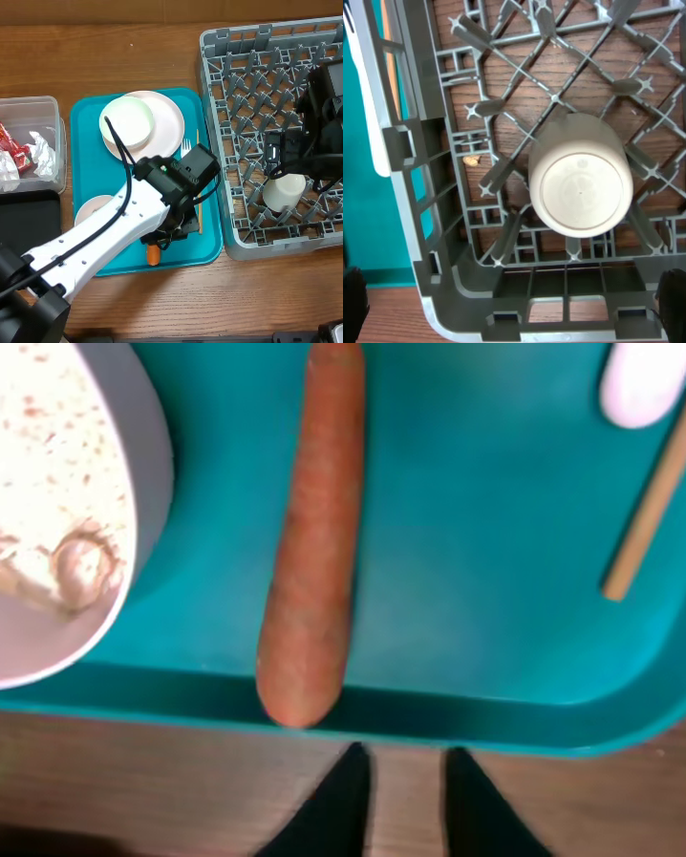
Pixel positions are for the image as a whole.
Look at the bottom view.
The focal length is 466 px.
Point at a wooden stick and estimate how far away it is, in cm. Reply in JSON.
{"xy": [666, 479], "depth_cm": 14.0}
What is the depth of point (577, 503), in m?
0.15
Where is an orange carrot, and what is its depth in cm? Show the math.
Location: (313, 543)
Endpoints: (283, 530), (356, 539)
Apparent size = √((356 − 283)² + (539 − 530)²) = 74 px
Physical size ≈ 2.1 cm
Depth = focal length × physical size ÷ apparent size = 466 × 2.1 ÷ 74 = 13.2 cm
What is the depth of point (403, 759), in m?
0.20
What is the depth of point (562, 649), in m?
0.17
